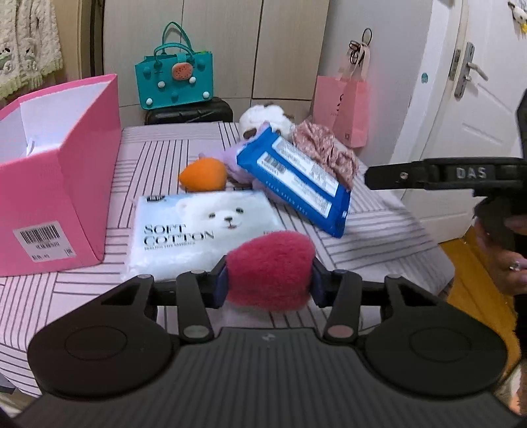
the fuzzy red plush at (x=269, y=271) breadth: 1.8 inches
the pink box compared to the orange plush at (x=206, y=174), nearer: The pink box
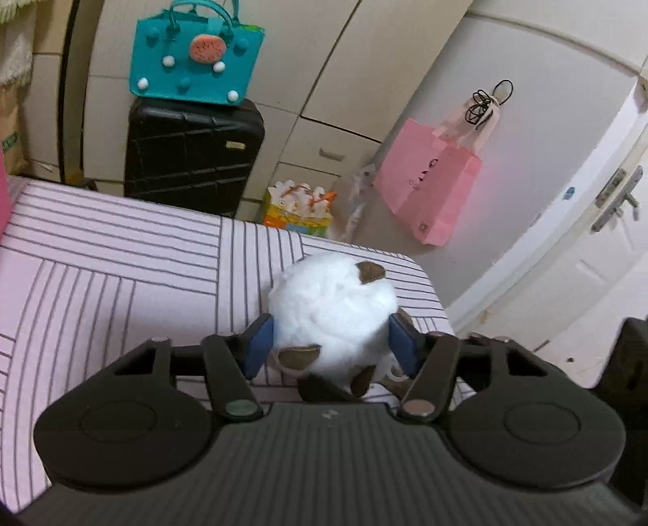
the round white plush toy breadth: 2.3 inches
the teal bag at (x=194, y=57) compared to the round white plush toy, nearer: The round white plush toy
